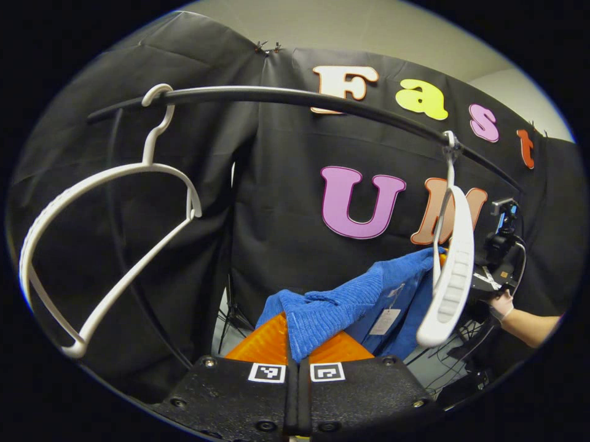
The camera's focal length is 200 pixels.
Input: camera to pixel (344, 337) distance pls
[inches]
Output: approx. 3.8 in
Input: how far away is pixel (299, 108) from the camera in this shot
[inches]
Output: approx. 26.3 in
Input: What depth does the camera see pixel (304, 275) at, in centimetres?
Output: approx. 86.0 cm
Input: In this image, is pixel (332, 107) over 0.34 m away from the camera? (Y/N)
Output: N
